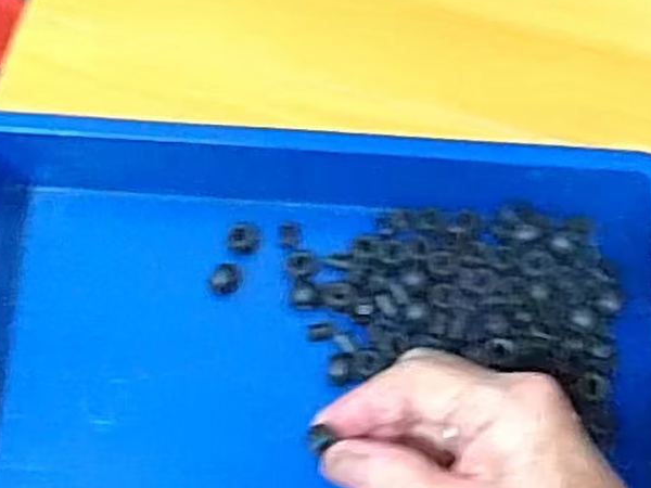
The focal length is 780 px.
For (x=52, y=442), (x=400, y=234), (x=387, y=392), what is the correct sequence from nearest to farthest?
(x=387, y=392)
(x=52, y=442)
(x=400, y=234)

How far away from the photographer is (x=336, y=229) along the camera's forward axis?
1.446 ft

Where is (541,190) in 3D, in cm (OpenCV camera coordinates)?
(11.3, -2.6, 44.5)

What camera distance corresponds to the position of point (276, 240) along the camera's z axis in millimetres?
435

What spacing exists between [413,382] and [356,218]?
5.94 inches

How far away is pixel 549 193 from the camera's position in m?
0.443

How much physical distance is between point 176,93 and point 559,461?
0.968 feet

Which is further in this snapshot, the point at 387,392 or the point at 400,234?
the point at 400,234

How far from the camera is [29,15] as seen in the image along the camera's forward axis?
47.1cm

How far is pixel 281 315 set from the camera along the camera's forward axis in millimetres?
423

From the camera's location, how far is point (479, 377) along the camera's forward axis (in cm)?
30.2

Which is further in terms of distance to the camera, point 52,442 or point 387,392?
point 52,442

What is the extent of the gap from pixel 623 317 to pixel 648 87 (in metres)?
0.177

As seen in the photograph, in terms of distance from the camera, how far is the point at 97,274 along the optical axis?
1.377ft

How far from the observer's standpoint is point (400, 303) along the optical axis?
427 mm

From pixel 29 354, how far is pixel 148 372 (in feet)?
0.211

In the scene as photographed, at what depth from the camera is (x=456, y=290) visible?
0.431 m

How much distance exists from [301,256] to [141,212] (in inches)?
3.65

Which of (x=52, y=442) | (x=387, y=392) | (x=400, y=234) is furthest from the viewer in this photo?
(x=400, y=234)

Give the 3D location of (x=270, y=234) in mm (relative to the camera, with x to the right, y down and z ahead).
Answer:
(-32, -4, 436)

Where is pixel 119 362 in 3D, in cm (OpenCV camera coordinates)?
(-11.2, 6.5, 40.8)

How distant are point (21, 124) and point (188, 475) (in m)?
0.210

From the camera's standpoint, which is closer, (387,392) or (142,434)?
(387,392)
